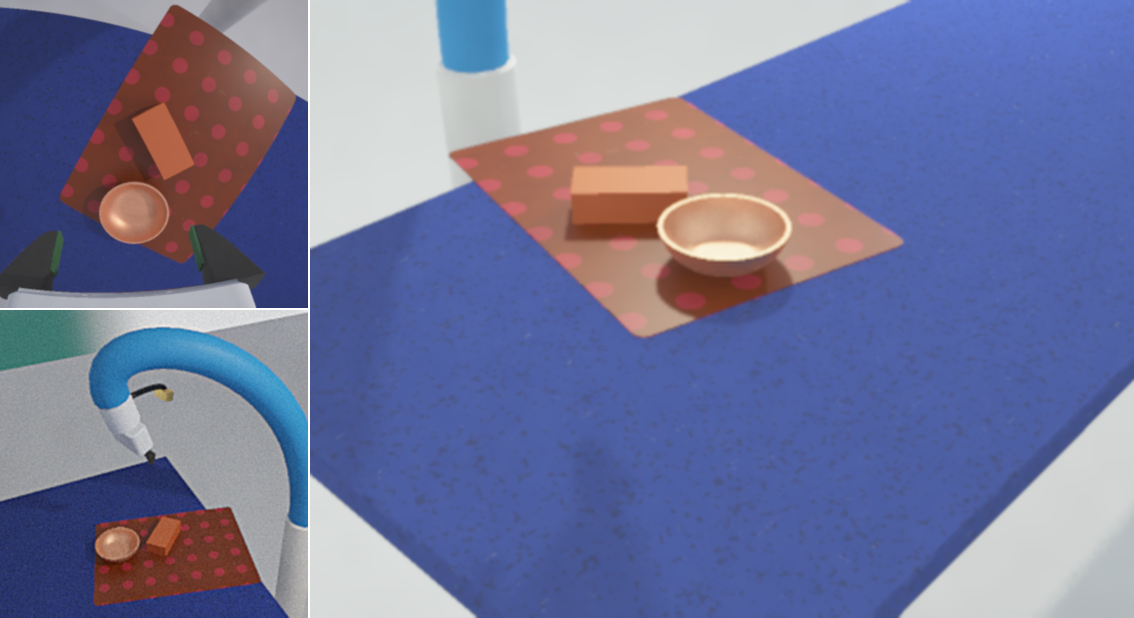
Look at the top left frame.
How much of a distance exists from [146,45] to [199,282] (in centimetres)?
46.7

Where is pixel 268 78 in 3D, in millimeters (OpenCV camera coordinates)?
(200, -128, 363)

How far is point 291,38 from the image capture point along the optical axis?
121.8 centimetres

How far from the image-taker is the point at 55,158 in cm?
36.7

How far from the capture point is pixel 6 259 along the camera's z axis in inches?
16.02

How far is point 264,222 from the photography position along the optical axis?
426 millimetres

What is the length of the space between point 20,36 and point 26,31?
0.045 ft

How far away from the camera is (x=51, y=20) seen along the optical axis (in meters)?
0.315

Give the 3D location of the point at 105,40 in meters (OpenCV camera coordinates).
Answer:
(-0.071, -0.176, 0.332)

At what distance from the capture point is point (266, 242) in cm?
43.9

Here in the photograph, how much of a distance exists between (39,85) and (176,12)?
0.250 meters

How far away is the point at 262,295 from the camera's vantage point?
48.0 centimetres

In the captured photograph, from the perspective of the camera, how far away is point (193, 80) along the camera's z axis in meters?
0.356

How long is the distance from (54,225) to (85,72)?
0.277 m

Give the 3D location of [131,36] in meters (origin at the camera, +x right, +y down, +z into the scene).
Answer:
(-0.031, -0.182, 0.334)

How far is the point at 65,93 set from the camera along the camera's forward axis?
345 mm
